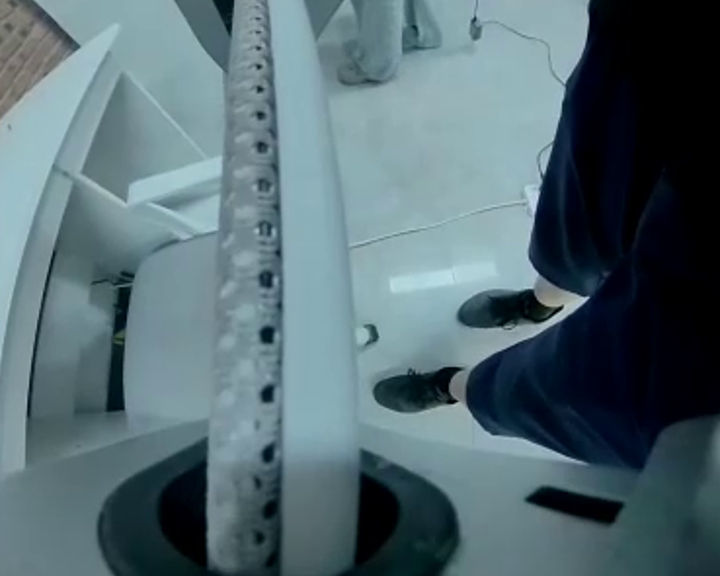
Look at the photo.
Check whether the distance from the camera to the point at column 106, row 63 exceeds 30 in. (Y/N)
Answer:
N.
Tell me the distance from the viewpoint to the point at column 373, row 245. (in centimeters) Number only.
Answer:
90.9
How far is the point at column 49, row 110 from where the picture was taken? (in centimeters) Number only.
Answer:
27.4
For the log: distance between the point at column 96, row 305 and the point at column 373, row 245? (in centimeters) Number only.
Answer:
95.4
